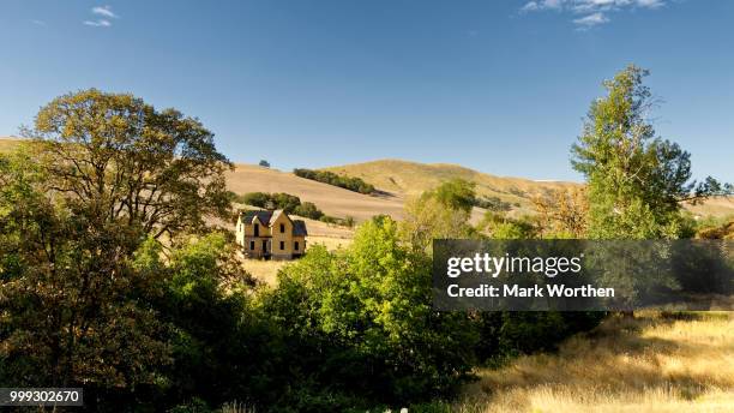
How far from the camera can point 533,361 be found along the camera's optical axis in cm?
2602

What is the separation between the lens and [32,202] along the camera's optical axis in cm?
998

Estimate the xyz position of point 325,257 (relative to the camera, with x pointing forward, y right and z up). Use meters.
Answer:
(21.59, -1.85, -2.28)

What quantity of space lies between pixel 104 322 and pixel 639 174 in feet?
89.6

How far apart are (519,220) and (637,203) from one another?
41314 millimetres

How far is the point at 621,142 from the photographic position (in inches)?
1075

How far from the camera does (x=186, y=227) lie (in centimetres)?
3089

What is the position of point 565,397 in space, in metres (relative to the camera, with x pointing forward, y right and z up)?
(15.40, 6.34, -6.11)

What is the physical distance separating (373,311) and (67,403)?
11336 millimetres

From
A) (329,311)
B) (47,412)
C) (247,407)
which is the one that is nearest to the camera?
(47,412)

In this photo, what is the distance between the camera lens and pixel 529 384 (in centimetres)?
2227

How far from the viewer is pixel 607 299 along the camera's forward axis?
29.6 meters

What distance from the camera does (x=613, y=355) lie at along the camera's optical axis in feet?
83.0

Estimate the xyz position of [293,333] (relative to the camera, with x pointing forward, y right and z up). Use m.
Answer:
(20.17, -3.09, -5.29)

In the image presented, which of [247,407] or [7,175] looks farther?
[7,175]

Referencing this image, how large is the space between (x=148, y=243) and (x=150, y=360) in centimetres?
860

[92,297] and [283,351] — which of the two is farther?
[283,351]

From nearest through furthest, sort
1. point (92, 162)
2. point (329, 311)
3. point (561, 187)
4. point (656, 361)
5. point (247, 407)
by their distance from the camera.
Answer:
point (247, 407) → point (329, 311) → point (656, 361) → point (92, 162) → point (561, 187)

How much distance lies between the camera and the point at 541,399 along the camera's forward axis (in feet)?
49.0

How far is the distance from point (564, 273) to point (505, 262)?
5800 mm

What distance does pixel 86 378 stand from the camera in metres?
10.3

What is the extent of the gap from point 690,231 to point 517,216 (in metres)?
38.7

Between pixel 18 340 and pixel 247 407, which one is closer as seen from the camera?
pixel 18 340
